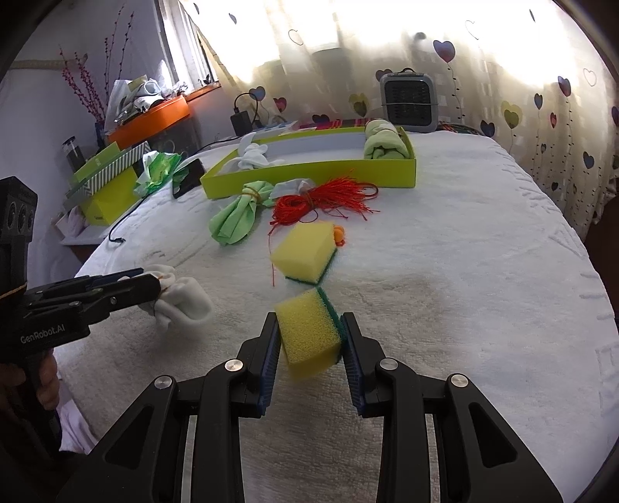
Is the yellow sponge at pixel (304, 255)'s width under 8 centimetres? yes
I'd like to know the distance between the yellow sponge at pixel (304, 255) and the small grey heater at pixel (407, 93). Going straight from the yellow sponge at pixel (304, 255) to the small grey heater at pixel (407, 93) covers 43.5 centimetres.
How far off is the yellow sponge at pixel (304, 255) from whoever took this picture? The camera depth at the yellow sponge at pixel (304, 255) is 15.0 centimetres.
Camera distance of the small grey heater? By my estimate, the small grey heater is 35.6 centimetres from the camera.
